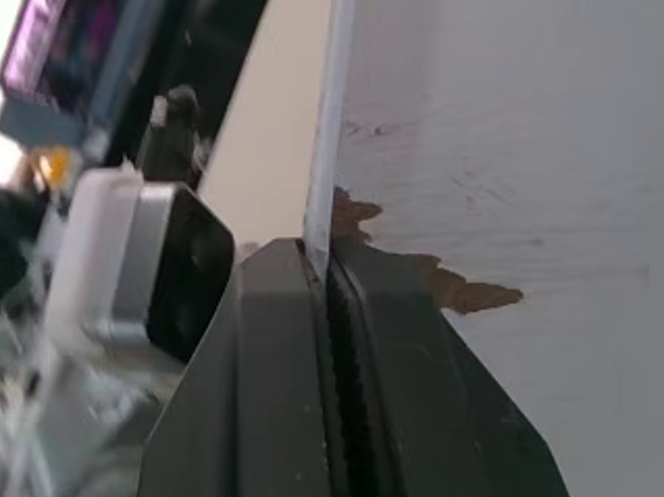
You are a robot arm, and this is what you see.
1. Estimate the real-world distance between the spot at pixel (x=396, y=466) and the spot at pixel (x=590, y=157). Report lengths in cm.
about 7.3 centimeters
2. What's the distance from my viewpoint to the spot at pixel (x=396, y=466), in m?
about 0.063 meters
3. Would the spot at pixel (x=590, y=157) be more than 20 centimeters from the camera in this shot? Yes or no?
no
